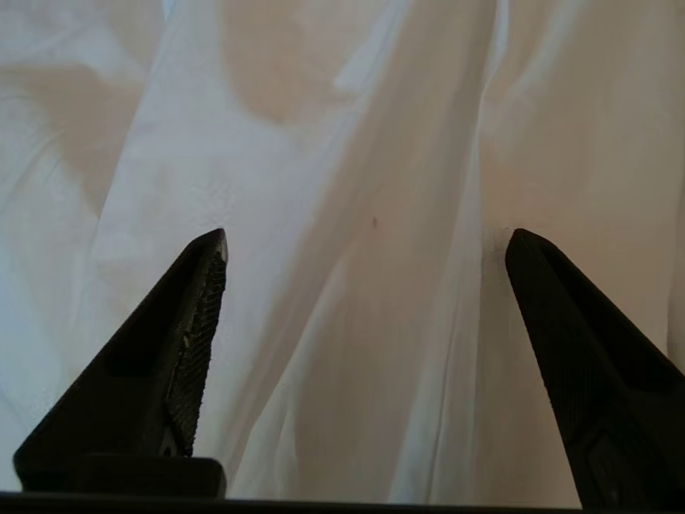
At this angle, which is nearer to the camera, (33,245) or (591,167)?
(591,167)

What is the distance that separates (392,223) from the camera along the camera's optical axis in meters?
0.150

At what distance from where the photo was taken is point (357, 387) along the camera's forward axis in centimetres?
13.1

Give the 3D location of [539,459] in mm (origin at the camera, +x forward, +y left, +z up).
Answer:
(122, -51, -53)

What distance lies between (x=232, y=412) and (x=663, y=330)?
13.1cm

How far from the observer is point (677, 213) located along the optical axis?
14.7 cm

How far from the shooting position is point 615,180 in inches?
5.69

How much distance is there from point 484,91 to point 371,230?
0.192 ft

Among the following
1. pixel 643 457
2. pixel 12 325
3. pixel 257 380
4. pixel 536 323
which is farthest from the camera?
pixel 12 325

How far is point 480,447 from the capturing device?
4.69 inches

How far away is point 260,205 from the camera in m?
0.170

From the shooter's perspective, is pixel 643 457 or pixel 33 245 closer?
pixel 643 457

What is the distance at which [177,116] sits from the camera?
0.659 feet

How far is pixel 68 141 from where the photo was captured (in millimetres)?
256

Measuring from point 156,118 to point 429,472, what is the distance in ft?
0.593

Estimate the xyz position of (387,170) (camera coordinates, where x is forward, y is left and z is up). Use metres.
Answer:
(0.156, -0.015, 0.029)

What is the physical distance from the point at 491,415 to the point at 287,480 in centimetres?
5.8

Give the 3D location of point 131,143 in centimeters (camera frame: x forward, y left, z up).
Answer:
(21.5, 9.9, 5.3)

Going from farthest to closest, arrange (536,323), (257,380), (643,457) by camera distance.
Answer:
(257,380), (536,323), (643,457)

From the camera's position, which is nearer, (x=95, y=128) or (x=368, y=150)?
(x=368, y=150)

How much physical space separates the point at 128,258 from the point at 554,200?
0.166 meters

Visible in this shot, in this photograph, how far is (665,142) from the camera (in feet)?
0.490
